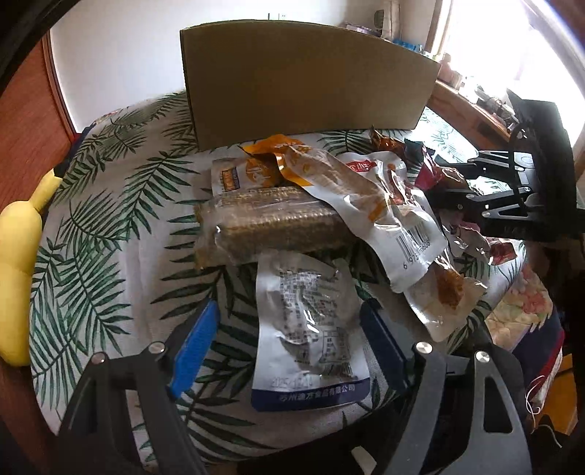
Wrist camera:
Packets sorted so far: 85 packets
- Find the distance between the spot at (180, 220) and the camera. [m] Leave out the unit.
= 0.148
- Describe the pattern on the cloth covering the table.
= Dark green palm-like leaves
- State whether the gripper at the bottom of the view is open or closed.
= The gripper is open, with its two fingertips apart.
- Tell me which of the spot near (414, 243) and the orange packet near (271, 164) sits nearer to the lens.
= spot near (414, 243)
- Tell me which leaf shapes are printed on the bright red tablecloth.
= The tablecloth is whitish rather than bright red, and its print shows palm-like fronds.
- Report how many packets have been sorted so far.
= 85 packets
